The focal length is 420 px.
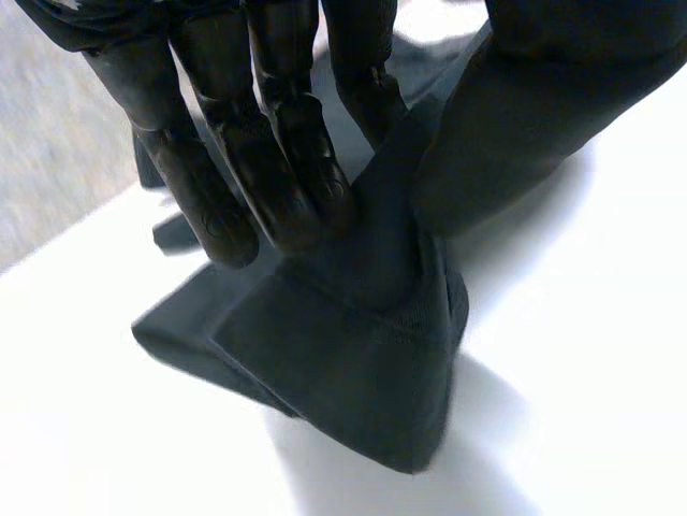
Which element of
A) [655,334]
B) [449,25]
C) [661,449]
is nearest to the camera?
[661,449]

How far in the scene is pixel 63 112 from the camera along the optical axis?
1.986 feet

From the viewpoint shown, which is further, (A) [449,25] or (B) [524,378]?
(A) [449,25]

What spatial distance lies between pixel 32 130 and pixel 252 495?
0.615 m

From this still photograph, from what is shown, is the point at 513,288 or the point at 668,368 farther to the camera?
the point at 513,288

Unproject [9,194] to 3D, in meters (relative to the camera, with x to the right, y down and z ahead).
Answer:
(-0.480, -0.097, 0.598)

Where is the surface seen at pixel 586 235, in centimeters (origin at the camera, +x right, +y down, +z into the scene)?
(18.3, -1.9, 31.6)

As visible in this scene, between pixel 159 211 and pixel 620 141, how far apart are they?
48.9 cm

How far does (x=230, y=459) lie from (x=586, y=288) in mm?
259

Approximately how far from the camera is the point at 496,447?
232 millimetres

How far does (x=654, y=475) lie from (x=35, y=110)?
2.520ft

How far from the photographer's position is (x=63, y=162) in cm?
62.3

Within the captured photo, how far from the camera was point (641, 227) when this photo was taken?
30.7 centimetres

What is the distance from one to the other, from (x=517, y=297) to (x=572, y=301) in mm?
35

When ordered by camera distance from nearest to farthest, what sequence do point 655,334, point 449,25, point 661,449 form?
1. point 661,449
2. point 655,334
3. point 449,25

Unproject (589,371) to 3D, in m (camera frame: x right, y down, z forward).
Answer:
(0.146, 0.065, 0.248)

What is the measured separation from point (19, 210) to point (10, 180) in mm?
44

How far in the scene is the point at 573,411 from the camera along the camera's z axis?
23.6 cm

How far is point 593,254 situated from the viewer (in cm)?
30.4

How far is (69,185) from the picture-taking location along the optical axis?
2.086 ft

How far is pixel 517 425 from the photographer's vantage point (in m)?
0.238

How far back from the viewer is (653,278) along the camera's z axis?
278mm

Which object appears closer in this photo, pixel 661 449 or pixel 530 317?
pixel 661 449
